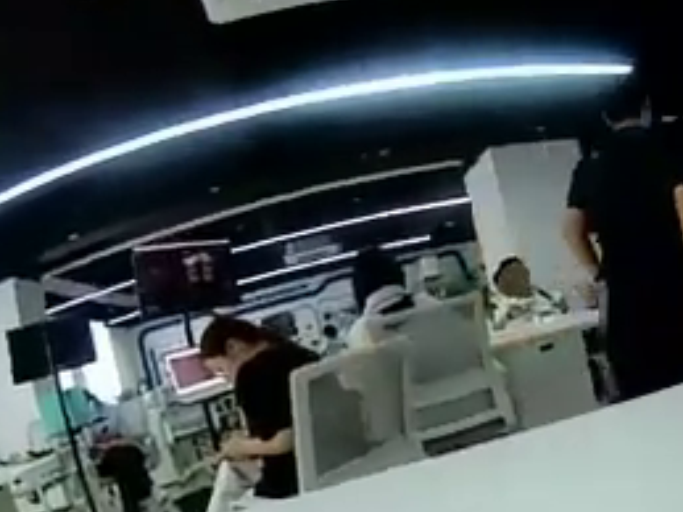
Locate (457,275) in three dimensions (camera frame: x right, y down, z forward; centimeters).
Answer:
(121.3, 20.1, 581.5)

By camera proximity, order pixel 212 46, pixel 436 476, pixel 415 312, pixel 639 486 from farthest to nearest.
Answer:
pixel 212 46 → pixel 415 312 → pixel 436 476 → pixel 639 486

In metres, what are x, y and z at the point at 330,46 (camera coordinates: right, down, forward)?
(-0.125, -1.380, 3.505)

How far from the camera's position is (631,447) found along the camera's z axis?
539 mm

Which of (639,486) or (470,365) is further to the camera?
(470,365)

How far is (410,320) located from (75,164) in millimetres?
2801

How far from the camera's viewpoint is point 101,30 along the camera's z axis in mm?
2708

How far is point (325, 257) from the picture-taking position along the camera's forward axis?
5.980 m

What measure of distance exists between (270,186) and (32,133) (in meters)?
2.653

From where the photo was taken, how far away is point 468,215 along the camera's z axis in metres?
5.944

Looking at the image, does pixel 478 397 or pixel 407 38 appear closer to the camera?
pixel 478 397

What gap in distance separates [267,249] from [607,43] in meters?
3.919

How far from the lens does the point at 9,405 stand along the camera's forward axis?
525.6 cm

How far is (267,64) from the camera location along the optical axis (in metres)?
3.556

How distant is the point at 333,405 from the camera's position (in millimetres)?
1547

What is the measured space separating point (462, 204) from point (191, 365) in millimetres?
3861

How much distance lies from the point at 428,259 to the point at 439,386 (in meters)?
3.800

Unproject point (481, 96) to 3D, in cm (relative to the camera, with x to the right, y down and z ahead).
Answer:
(112.9, -142.3, 464.2)

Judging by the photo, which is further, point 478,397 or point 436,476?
point 478,397

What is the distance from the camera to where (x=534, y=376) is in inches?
106.22

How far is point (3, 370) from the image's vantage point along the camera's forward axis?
5.327 meters

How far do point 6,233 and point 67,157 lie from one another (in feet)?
5.584

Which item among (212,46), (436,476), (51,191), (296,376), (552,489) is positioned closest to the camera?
(552,489)
